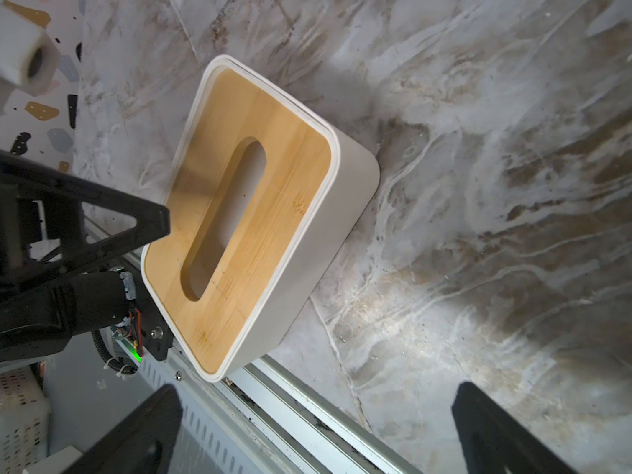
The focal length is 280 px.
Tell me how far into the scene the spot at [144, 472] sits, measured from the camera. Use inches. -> 3.1 in
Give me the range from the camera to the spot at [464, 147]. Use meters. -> 0.159 m
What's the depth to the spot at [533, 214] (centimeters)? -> 14.3 cm
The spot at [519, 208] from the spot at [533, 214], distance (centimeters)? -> 0.7 cm
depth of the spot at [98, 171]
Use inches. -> 16.4 in
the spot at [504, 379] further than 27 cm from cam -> no
